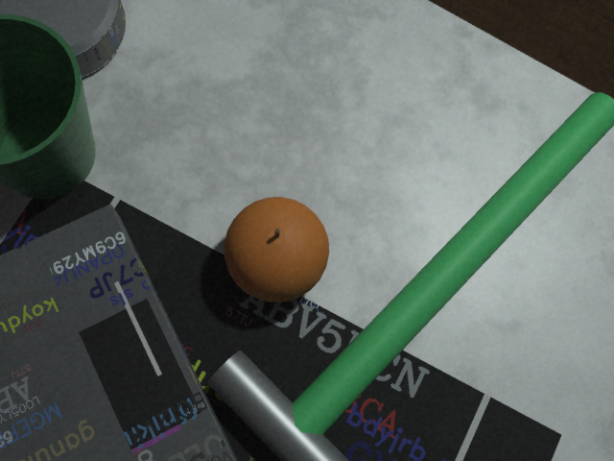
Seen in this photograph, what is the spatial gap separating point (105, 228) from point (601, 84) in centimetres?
139.1

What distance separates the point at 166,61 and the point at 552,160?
26.3 cm

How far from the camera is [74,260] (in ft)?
1.374

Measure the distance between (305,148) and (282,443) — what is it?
189 mm

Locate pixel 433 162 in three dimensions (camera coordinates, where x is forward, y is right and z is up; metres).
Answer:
(0.475, 0.084, 0.045)

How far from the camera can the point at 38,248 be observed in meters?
0.420

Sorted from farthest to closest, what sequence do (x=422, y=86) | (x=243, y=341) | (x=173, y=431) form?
(x=422, y=86) → (x=243, y=341) → (x=173, y=431)

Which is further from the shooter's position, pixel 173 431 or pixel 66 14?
pixel 66 14

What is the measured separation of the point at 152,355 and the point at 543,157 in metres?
0.270

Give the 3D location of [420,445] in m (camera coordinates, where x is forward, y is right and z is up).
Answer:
(0.423, 0.067, -0.127)

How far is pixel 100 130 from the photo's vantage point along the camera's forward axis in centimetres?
47.1

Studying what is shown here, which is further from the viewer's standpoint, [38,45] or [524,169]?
[524,169]

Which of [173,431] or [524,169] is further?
[524,169]

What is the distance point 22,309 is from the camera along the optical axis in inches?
16.11

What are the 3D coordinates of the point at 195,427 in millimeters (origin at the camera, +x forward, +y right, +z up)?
(395, -62, -109)

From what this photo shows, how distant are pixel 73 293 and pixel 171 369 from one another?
72 millimetres

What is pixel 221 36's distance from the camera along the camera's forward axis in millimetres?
495

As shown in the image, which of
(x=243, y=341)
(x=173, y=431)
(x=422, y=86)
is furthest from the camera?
(x=422, y=86)

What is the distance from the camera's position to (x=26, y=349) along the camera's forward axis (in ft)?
1.322

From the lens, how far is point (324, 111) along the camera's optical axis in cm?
48.2

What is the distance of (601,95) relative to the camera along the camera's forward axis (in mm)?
469

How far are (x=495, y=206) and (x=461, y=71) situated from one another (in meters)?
0.110

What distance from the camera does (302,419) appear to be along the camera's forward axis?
39.9 centimetres
